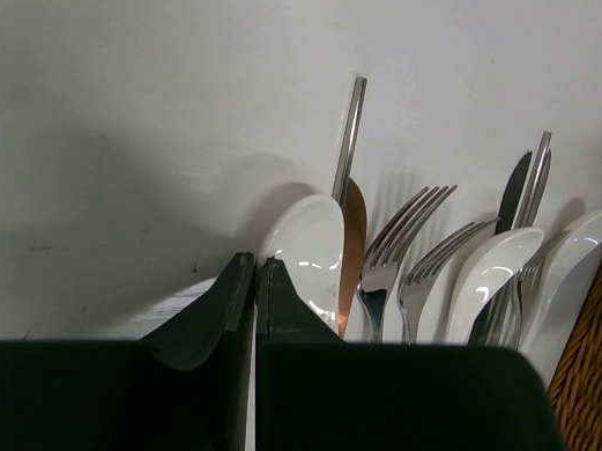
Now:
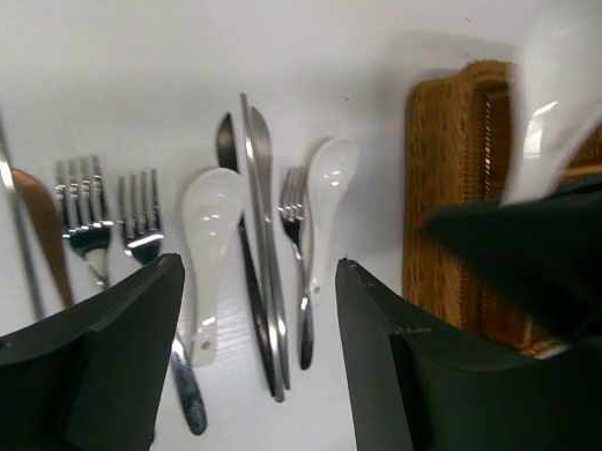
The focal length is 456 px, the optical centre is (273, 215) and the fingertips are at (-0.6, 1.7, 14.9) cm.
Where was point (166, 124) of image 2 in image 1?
[483, 151]
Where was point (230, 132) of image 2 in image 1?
[523, 175]
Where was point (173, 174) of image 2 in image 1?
[465, 212]
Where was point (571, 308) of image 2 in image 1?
out of view
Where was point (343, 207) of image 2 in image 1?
[566, 279]
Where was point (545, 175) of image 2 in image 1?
out of view
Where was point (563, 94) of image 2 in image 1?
out of view
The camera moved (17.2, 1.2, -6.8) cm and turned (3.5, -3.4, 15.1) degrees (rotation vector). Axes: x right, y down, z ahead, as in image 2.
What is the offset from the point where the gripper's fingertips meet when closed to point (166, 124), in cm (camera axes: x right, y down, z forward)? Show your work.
In image 1: (483, 151)
Lens distortion: small
With the camera's turn undone = (483, 151) rotated by (-3.5, 3.4, -15.1) degrees = (493, 121)
Parallax in x = 493 - 166 = 327 px
Pixels from centre = 493 - 273 = 220 px
Depth = (focal length * move right - pixels from centre * move ahead) / parallax = (456 * 17.2 - 220 * (-6.8)) / 327 = (7843.2 - (-1496)) / 327 = 9339.2 / 327 = 28.6 cm
Right of the camera = (x - centre x) * depth / focal length = (166 - 273) * 28.6 / 456 = -6.7 cm
Down from the camera = (y - centre y) * depth / focal length = (124 - 215) * 28.6 / 456 = -5.7 cm
From the fingertips = (right, down, depth) - fingertips = (-6.7, -5.7, 28.6) - (-0.6, 1.7, 14.9) = (-6.1, -7.4, 13.7) cm
Between the fingers? no
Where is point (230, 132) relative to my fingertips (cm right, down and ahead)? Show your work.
In image 1: (523, 175)
Lens distortion: small
With the camera's turn undone = (523, 175) rotated by (-3.5, 3.4, -15.1) degrees = (541, 133)
Parallax in x = 541 - 230 = 311 px
Pixels from centre = 541 - 273 = 268 px
Depth = (focal length * move right - pixels from centre * move ahead) / parallax = (456 * 17.2 - 268 * (-6.8)) / 311 = (7843.2 - (-1822.4)) / 311 = 9665.6 / 311 = 31.1 cm
Right of the camera = (x - centre x) * depth / focal length = (230 - 273) * 31.1 / 456 = -2.9 cm
Down from the camera = (y - centre y) * depth / focal length = (132 - 215) * 31.1 / 456 = -5.7 cm
From the fingertips = (right, down, depth) - fingertips = (-2.9, -5.7, 31.1) - (-0.6, 1.7, 14.9) = (-2.3, -7.4, 16.2) cm
Between the fingers? no
